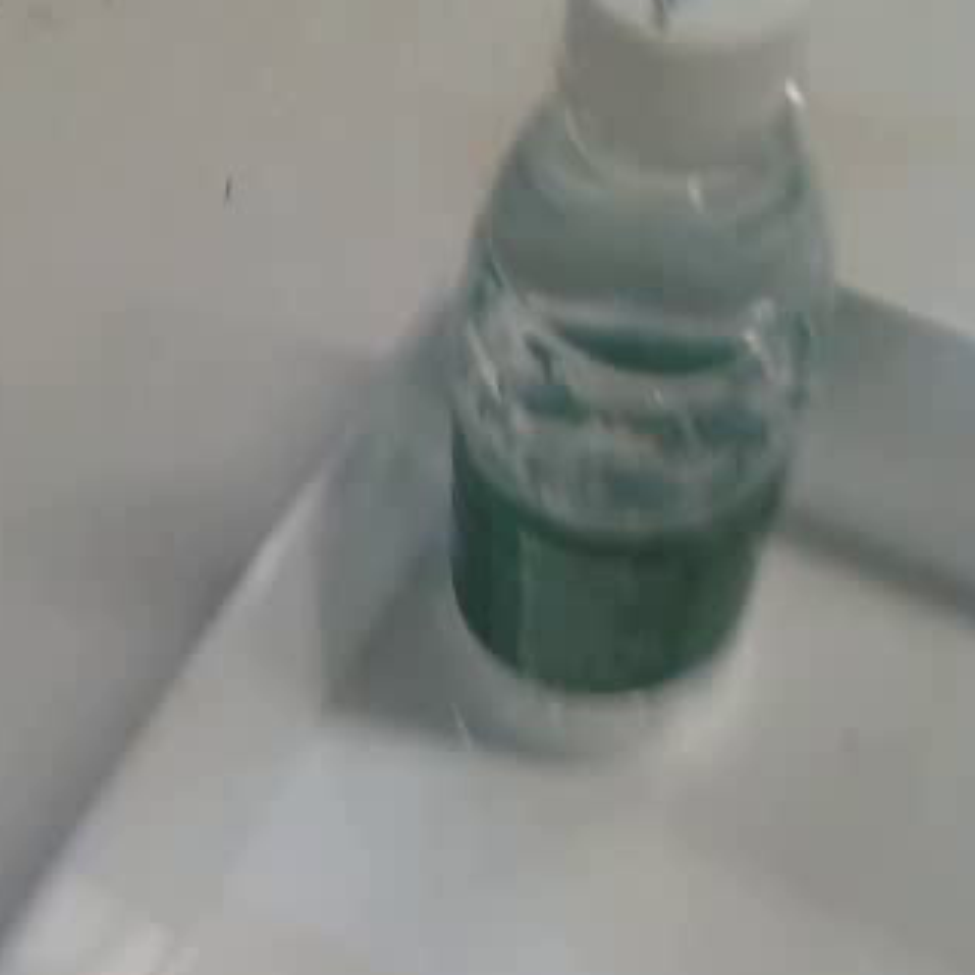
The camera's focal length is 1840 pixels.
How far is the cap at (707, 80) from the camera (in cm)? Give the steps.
Actual span ~ 3.0 cm
Endpoints: (563, 80), (793, 80)
Span in the image = 793 - 563 = 230 px
Depth = focal length * actual span / span in the image = 1840 * 3.0 / 230 = 24.0 cm
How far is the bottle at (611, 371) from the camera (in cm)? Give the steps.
Actual span ~ 5.9 cm
Endpoints: (450, 371), (811, 371)
Span in the image = 811 - 450 = 361 px
Depth = focal length * actual span / span in the image = 1840 * 5.9 / 361 = 30.1 cm
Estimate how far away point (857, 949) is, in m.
0.374
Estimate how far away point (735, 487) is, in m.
0.304
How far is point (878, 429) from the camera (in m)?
0.380
